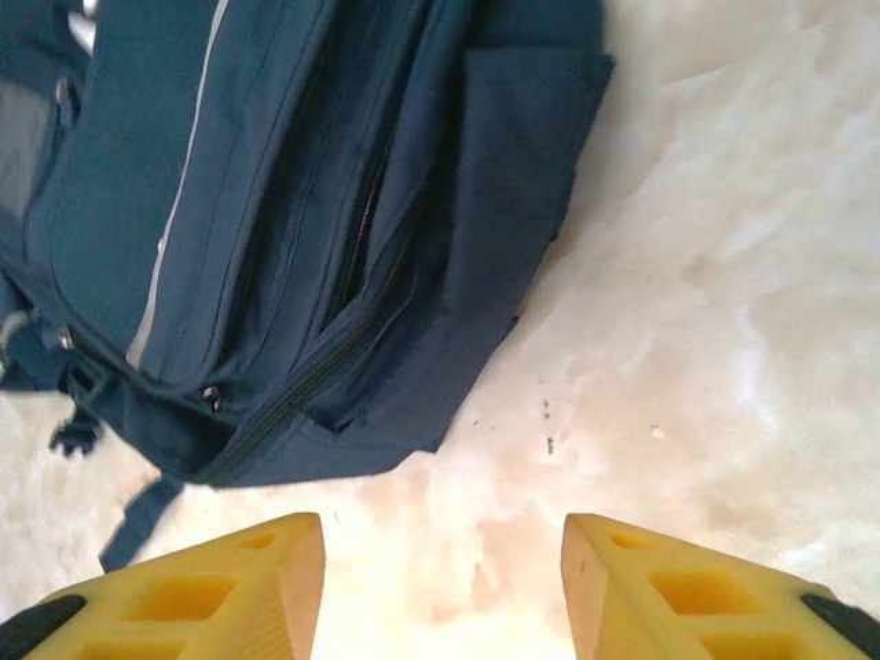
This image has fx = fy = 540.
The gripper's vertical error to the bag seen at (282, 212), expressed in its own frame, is 3cm up.
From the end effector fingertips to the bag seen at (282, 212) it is 14cm.
